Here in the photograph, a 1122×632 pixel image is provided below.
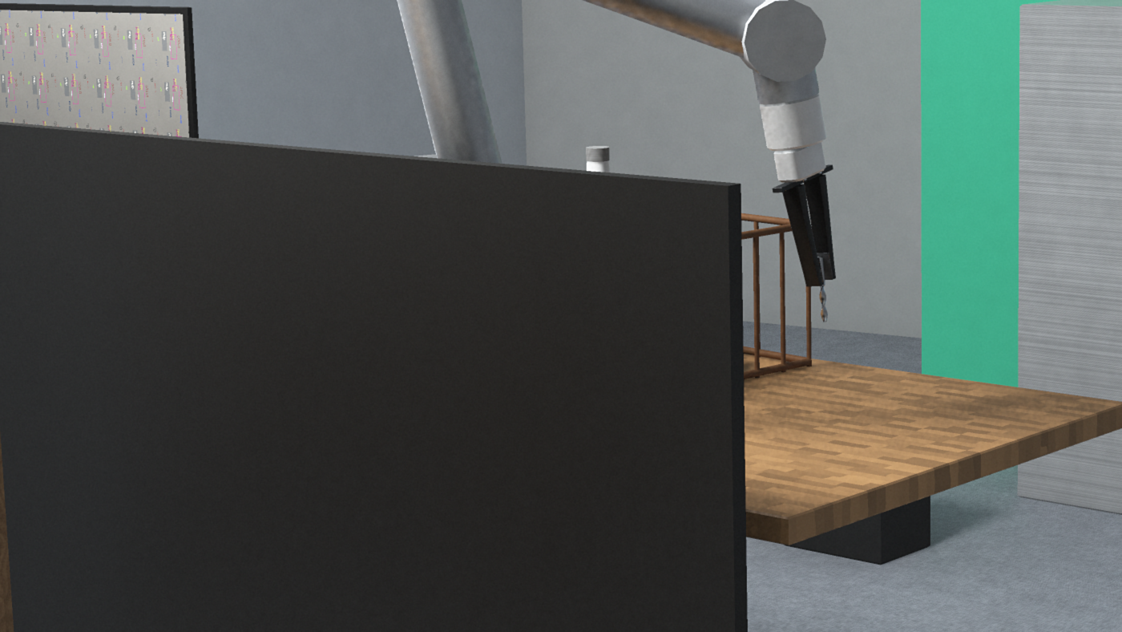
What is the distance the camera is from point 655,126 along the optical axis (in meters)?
7.166

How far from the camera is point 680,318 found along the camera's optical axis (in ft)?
8.246

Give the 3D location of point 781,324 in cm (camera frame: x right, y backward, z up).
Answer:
(28.7, -330.1, -1.1)

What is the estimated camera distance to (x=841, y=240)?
22.554 ft

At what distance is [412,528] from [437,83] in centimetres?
50.3

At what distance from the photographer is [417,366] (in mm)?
2782

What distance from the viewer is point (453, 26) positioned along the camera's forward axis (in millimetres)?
2872

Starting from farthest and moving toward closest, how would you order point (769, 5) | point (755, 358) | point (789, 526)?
point (755, 358) → point (769, 5) → point (789, 526)

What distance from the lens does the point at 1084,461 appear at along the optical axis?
498.0cm

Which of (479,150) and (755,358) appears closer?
(479,150)

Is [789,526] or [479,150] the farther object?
[479,150]

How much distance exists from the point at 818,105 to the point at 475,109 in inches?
15.54

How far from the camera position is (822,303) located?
2983 mm

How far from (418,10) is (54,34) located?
0.792 meters

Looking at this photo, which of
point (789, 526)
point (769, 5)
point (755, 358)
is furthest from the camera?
point (755, 358)

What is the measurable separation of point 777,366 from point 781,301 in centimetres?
8.6

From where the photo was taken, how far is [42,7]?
346.0cm

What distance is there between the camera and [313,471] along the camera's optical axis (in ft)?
9.603

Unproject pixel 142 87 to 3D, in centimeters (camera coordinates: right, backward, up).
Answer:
(-55.4, -336.0, 30.2)

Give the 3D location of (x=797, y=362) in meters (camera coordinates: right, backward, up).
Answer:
(0.309, -3.324, -0.061)

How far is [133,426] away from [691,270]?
0.943 m

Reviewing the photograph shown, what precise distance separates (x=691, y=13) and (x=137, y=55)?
0.853 m
